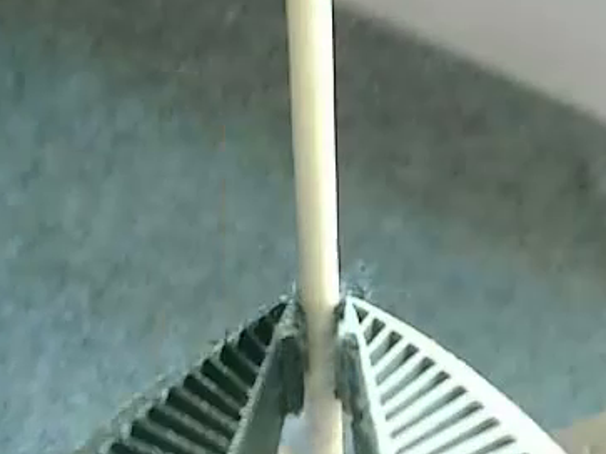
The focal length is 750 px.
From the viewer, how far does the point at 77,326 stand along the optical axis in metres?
0.31

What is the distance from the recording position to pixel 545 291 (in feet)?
1.25

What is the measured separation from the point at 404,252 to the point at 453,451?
27.8cm

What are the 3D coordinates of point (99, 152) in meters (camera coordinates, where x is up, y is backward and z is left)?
(0.034, -0.349, 0.093)

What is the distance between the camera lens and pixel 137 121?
0.36m

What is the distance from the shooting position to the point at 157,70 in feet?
1.23

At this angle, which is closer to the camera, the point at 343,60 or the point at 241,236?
the point at 241,236

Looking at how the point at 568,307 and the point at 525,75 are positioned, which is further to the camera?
the point at 525,75

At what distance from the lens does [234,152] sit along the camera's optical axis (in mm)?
368

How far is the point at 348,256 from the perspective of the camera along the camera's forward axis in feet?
1.18

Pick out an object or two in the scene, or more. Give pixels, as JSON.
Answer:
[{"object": "single wooden chopstick", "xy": [313, 74]}]

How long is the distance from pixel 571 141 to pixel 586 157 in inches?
0.50

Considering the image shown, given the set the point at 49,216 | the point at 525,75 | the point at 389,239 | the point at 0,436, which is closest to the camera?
the point at 0,436

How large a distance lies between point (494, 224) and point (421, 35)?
4.74 inches

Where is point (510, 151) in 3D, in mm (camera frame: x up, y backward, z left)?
(42, -415, -115)

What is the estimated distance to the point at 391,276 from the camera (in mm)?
362

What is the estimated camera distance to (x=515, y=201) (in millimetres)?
401

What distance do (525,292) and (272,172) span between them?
0.462 feet
